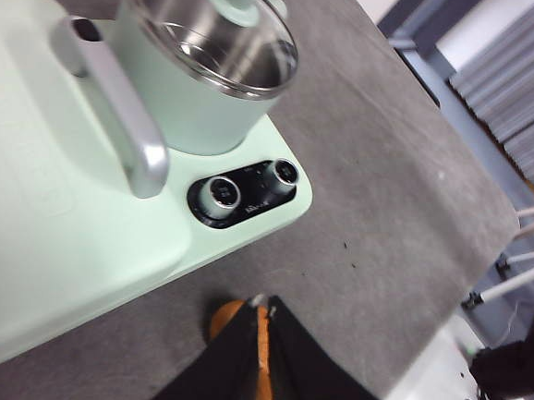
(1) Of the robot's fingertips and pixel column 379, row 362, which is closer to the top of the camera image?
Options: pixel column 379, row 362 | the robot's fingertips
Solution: the robot's fingertips
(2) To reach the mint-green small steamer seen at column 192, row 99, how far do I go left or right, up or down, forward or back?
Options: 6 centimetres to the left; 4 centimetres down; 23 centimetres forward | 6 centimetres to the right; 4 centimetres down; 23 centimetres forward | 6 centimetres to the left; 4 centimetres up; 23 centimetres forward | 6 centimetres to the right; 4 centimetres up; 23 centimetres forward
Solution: 6 centimetres to the left; 4 centimetres up; 23 centimetres forward
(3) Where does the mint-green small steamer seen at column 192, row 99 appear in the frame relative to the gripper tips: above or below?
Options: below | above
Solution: above
